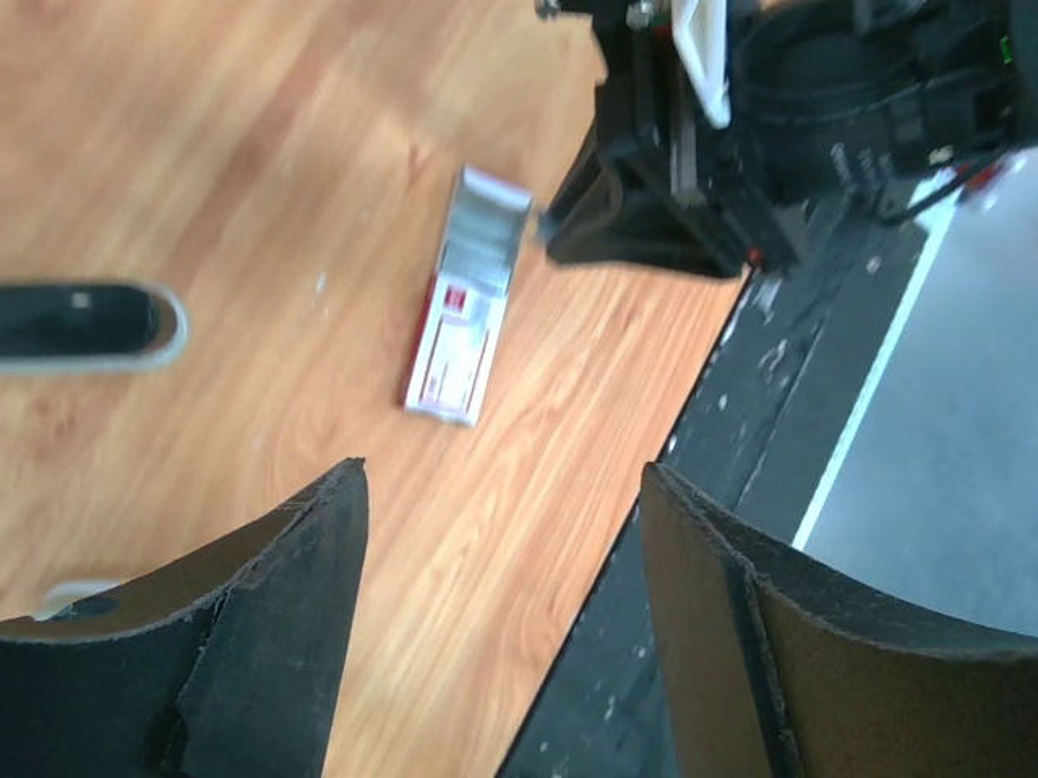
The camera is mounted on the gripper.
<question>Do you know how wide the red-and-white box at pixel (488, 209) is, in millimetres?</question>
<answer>38 millimetres</answer>
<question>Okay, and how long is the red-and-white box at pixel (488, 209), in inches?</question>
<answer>4.8 inches</answer>
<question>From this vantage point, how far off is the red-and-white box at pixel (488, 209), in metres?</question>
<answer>0.351 metres</answer>
